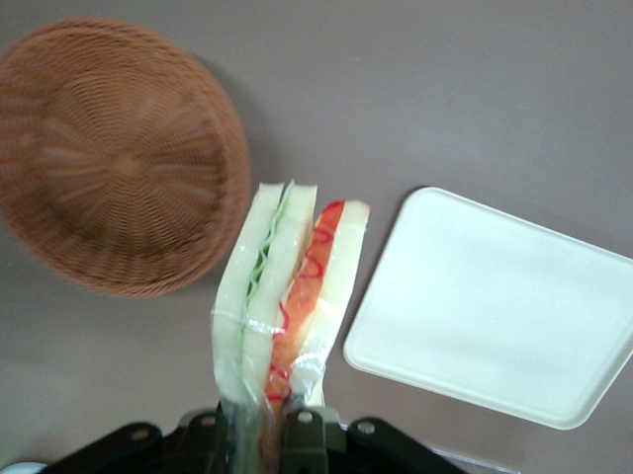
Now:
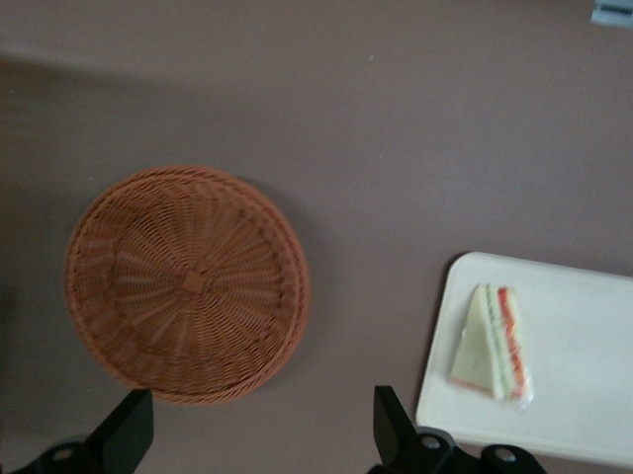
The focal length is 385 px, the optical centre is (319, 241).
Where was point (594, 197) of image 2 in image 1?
[578, 150]
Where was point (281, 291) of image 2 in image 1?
[221, 192]
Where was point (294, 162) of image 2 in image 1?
[255, 48]
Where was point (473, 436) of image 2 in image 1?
[397, 372]
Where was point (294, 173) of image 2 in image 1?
[254, 61]
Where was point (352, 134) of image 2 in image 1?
[326, 26]
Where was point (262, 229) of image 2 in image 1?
[208, 119]
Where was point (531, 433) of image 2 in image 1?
[454, 378]
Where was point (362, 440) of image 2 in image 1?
hidden
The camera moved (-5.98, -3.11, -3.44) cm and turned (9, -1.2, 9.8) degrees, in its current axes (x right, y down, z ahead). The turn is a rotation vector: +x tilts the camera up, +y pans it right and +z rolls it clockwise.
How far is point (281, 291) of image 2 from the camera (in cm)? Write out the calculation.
Same point in image 1: (221, 192)
Lens distortion: small
Without the rotation = (221, 192) rotated by (-9, 1.2, -9.8) degrees = (228, 269)
Disparity in x = 228 - 281 = -53 px
Pixels from centre = 228 - 319 = -91 px
Depth = (focal length * move right - pixels from centre * move ahead) / disparity = (385 * (-5.98) - (-91) * (-3.44)) / (-53) = (-2302.3 - 313.04) / (-53) = -2615.34 / (-53) = 49.3 cm
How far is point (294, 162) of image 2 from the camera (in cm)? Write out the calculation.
Same point in image 1: (255, 48)
Lens distortion: small
Without the rotation = (255, 48) rotated by (-9, 1.2, -9.8) degrees = (242, 131)
Disparity in x = 242 - 294 = -52 px
Pixels from centre = 242 - 319 = -77 px
Depth = (focal length * move right - pixels from centre * move ahead) / disparity = (385 * (-5.98) - (-77) * (-3.44)) / (-52) = (-2302.3 - 264.88) / (-52) = -2567.18 / (-52) = 49.4 cm
